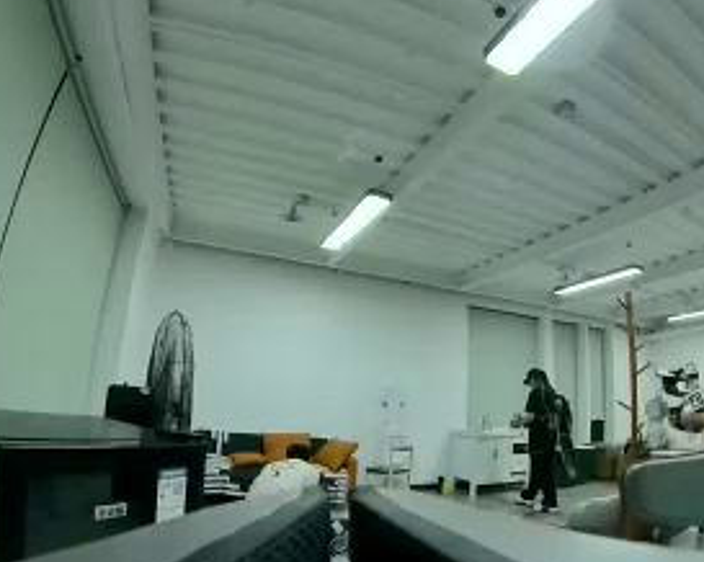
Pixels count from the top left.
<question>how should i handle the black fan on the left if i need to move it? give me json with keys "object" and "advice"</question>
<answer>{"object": "black fan", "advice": "switch it off and unplug it first, then lift it by the base or stand and not by the wire cage"}</answer>
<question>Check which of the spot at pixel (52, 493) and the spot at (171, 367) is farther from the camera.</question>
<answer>The spot at (171, 367)</answer>
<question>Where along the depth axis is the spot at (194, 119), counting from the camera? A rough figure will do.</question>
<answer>258 centimetres</answer>
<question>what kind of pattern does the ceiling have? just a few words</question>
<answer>parallel ridges or corrugations</answer>
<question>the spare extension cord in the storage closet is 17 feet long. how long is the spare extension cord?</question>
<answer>the spare extension cord is 17 feet long.</answer>
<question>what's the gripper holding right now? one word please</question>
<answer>nothing</answer>
